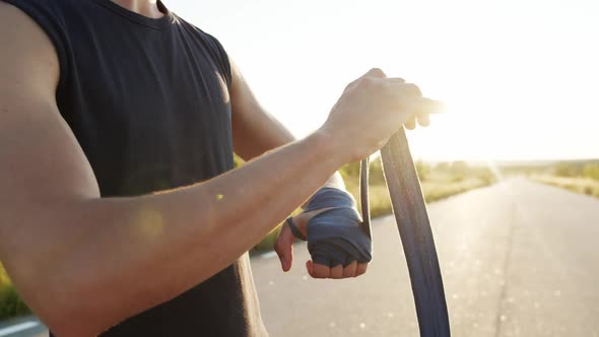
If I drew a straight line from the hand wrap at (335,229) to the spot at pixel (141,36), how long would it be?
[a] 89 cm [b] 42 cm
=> [b]
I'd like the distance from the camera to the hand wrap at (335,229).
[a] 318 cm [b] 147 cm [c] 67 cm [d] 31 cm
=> [b]
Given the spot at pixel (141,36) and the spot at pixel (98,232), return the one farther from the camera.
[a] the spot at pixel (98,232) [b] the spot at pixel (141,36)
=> [b]
